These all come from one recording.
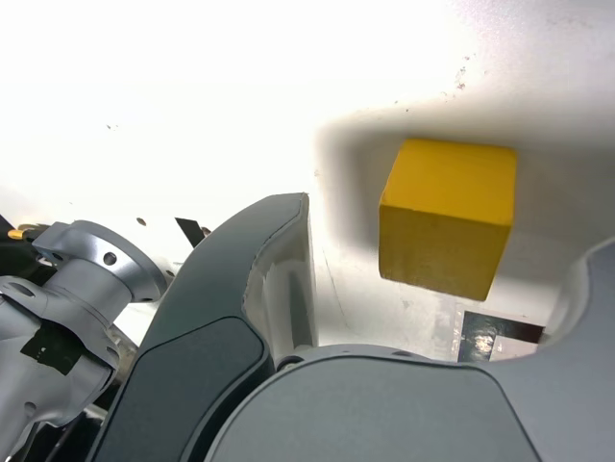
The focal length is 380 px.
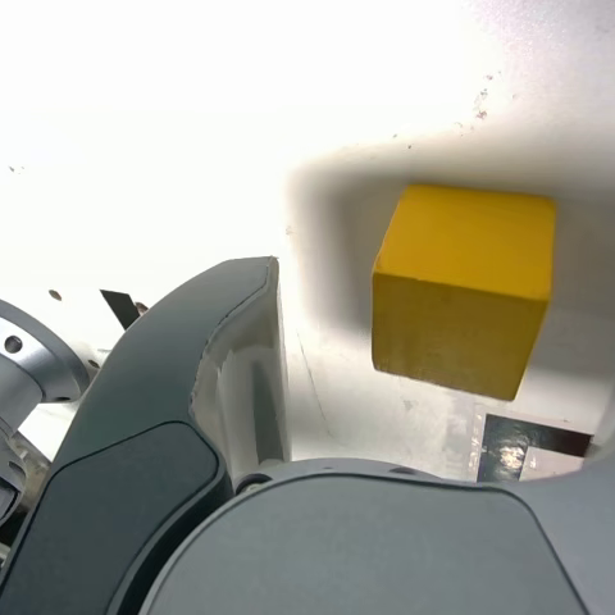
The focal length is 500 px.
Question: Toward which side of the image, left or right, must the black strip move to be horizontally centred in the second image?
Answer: Right

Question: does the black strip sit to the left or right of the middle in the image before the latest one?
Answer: Left

